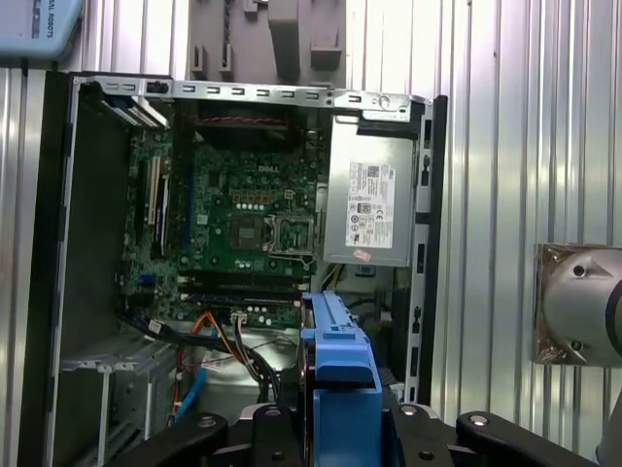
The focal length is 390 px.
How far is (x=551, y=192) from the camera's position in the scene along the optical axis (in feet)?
1.701

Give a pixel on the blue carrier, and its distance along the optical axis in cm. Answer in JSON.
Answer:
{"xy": [339, 361], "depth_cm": 12.4}

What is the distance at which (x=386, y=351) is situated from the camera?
48.2 cm

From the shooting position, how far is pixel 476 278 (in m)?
0.516

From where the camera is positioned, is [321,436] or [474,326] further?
[474,326]

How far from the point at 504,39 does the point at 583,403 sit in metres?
0.505

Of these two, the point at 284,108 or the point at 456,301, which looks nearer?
the point at 284,108

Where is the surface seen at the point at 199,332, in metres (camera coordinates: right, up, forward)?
(-0.128, -0.111, 0.453)

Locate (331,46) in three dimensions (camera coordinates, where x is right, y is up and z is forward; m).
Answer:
(0.030, 0.246, 0.492)

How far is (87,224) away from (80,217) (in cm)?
2.0

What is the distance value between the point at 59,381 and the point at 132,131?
1.002 feet

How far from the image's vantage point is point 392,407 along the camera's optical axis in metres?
0.120

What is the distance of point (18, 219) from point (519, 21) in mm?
732

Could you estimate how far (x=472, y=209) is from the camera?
518mm

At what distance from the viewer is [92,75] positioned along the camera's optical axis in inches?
13.79

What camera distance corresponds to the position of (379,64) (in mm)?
521

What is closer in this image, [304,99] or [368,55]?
[304,99]

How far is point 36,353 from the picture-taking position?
33.5cm
